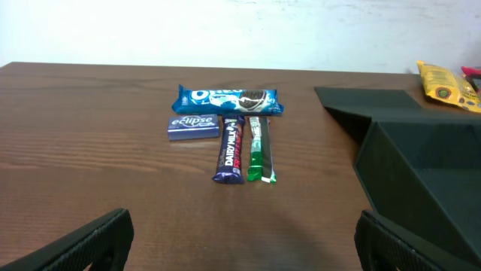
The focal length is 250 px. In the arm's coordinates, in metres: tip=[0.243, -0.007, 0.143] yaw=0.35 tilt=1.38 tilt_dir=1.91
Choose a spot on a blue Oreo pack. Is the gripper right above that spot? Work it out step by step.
Blue Oreo pack: pixel (221, 102)
Spot straight below the gripper: below the image
Offset right in the image ~ -0.030 m
Offset up in the image ~ 0.306 m
Image right, in the arm's axes = (cos(yaw), sin(yaw)) = (cos(0.35), sin(0.35)) = (0.939, 0.343)
Image up, in the arm's axes = (-sin(yaw), cos(yaw)) = (-0.343, 0.939)
Move = offset right * image right + offset up * image up = -0.030 * (0.939, 0.343) + 0.306 * (-0.343, 0.939) = (-0.133, 0.277) m
New position = tip + move = (0.243, -0.007) + (-0.133, 0.277) = (0.110, 0.270) m
Length of the move = sqrt((-0.133)**2 + 0.277**2) = 0.307 m
Lined up (within 0.02 m)? 0.307 >= 0.02, so no
